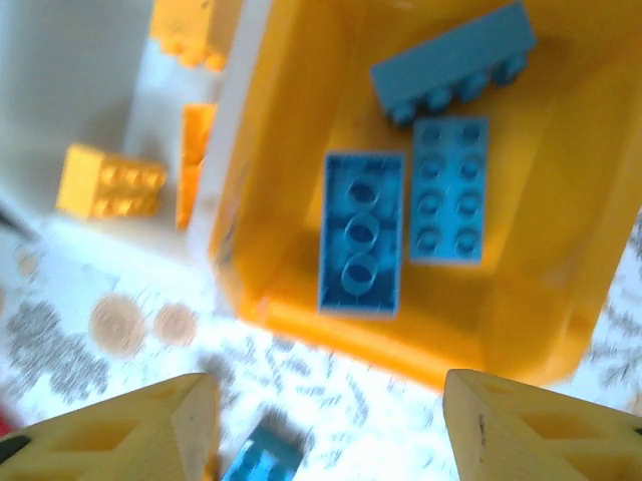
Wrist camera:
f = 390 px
**Is the orange-yellow container @ x=514, y=316 neither left of the centre nor in the exact middle of the photo?**
yes

**If arms enter from the left and right edges of the photo and the nearer arm always does the grasp, should the left arm take the orange-yellow container @ x=514, y=316?**
no

